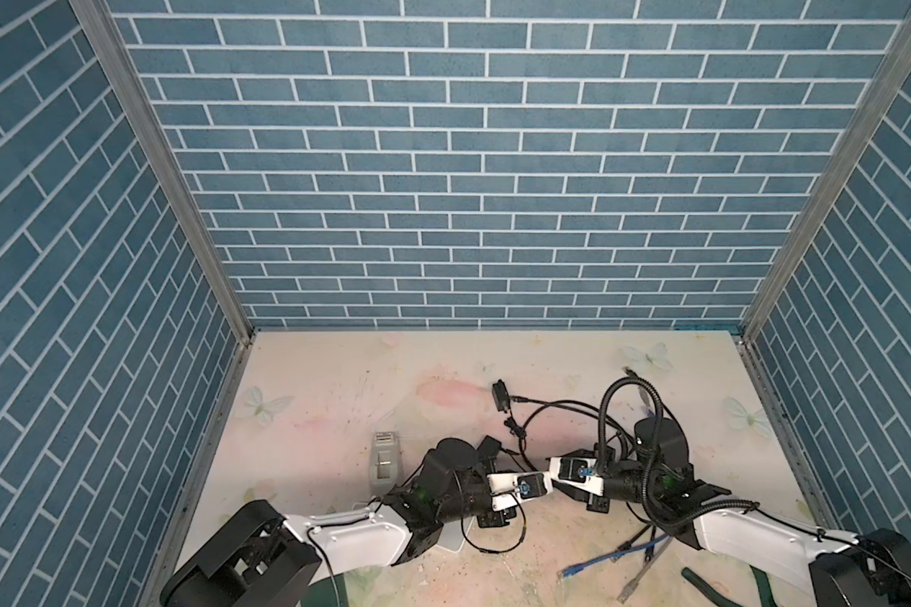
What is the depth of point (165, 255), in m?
0.97
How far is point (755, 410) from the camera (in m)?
1.11
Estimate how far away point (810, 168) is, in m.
0.98
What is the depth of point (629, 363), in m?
1.19
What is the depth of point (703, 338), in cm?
125.1
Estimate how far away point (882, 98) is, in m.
0.86
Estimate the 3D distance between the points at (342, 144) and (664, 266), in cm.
69.6
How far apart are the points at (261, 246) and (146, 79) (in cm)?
33.2
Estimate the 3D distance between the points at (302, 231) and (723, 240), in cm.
86.3
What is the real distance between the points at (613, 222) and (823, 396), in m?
0.53
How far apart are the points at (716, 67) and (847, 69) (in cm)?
21.0
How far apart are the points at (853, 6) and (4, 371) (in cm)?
125.0
